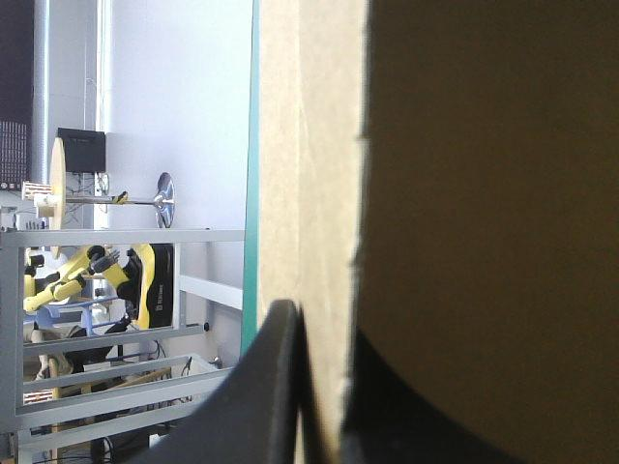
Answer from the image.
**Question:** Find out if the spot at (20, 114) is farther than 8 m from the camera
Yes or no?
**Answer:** no

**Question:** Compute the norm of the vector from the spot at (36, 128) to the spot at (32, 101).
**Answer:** approximately 0.20 m

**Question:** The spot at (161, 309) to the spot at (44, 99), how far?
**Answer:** approximately 2.41 m

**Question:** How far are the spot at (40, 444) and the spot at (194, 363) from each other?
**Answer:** approximately 0.83 m

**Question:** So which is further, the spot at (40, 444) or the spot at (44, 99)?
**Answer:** the spot at (44, 99)

